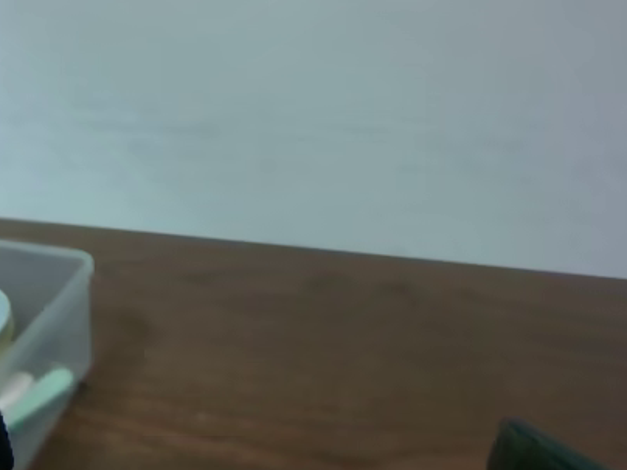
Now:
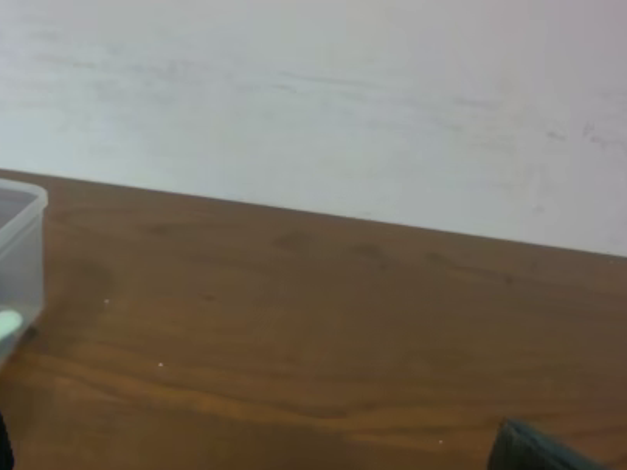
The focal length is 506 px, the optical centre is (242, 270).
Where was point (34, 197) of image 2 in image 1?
[82, 262]
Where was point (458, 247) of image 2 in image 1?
[494, 281]
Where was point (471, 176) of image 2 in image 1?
[502, 209]
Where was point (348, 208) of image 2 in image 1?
[380, 247]
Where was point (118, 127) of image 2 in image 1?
[155, 181]
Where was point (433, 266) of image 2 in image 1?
[469, 302]
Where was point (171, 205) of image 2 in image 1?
[207, 252]
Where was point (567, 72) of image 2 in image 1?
[593, 104]
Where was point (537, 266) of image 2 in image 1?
[578, 297]
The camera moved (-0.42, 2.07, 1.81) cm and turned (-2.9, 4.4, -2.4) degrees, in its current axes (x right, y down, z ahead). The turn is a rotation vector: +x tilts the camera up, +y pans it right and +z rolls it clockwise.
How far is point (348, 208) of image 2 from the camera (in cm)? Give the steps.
In image 1: (380, 247)
Lens distortion: small
With the camera's turn undone = (380, 247) rotated by (2.9, -4.4, 2.4) degrees = (341, 227)
Parallax in y = 227 − 208 = 19 px
Pixels from centre = 227 − 270 = -43 px
Depth = (focal length × move down − pixels from centre × move ahead) / parallax = (506 × 2.07 − (-43) × 1.81) / 19 = (1047.42 − (-77.83)) / 19 = 1125.25 / 19 = 59.2 cm
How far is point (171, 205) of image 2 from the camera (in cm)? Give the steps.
In image 1: (207, 252)
Lens distortion: small
With the camera's turn undone = (207, 252) rotated by (2.9, -4.4, 2.4) degrees = (169, 224)
Parallax in y = 224 − 205 = 19 px
Pixels from centre = 224 − 270 = -46 px
Depth = (focal length × move down − pixels from centre × move ahead) / parallax = (506 × 2.07 − (-46) × 1.81) / 19 = (1047.42 − (-83.26)) / 19 = 1130.68 / 19 = 59.5 cm
